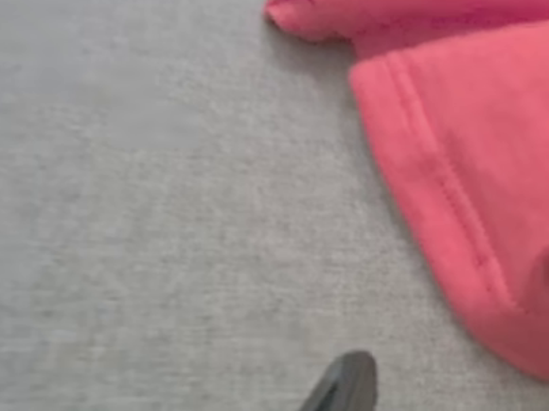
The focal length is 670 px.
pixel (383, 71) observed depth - 184mm.
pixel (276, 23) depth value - 229mm.
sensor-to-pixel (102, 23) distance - 242mm.
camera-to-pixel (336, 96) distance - 213mm.
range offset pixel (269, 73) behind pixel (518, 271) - 93mm.
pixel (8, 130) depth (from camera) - 190mm.
